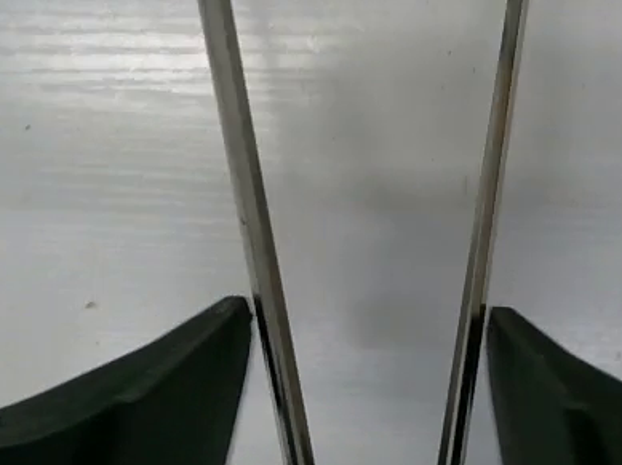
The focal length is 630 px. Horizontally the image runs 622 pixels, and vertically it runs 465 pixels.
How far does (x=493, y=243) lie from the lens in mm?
218

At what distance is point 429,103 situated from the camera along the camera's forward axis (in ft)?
0.69

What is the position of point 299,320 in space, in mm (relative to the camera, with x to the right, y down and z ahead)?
(-4, 32, 229)

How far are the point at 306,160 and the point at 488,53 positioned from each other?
0.232 ft

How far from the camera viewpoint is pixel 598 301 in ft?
0.72

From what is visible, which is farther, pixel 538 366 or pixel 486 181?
pixel 486 181

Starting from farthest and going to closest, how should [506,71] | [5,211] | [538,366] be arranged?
[5,211]
[506,71]
[538,366]

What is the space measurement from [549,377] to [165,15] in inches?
6.71

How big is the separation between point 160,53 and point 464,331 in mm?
142

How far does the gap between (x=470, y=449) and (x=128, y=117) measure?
0.569ft

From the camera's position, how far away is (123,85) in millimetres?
215

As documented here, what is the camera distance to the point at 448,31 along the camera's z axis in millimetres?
204

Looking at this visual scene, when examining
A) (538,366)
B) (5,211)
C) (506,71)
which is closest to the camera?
(538,366)

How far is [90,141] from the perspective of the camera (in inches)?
8.66

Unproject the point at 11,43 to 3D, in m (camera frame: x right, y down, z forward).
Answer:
(-0.095, -0.060, 0.215)

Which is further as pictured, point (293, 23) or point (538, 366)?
point (293, 23)

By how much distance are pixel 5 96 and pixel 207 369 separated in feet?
0.47

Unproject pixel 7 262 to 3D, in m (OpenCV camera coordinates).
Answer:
(-0.104, 0.011, 0.231)

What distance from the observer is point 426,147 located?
21.3 cm

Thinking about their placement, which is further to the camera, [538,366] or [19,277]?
[19,277]

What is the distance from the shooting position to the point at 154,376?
0.329 feet

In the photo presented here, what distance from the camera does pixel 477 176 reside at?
0.700ft

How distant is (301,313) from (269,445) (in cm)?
5.4
